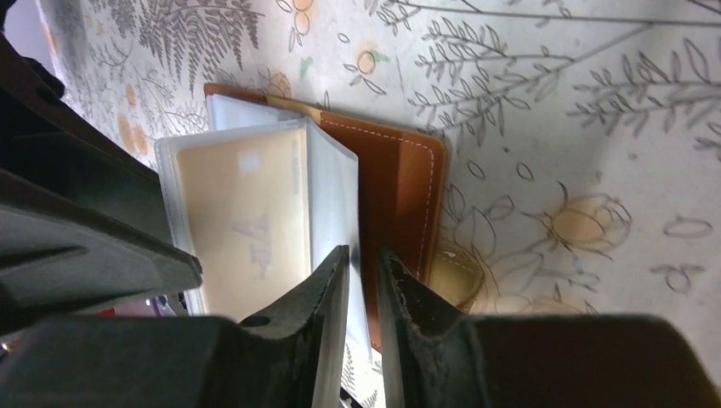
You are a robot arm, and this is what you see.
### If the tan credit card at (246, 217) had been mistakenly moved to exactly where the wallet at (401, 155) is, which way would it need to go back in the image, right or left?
left

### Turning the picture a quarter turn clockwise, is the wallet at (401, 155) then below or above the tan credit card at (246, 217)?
below

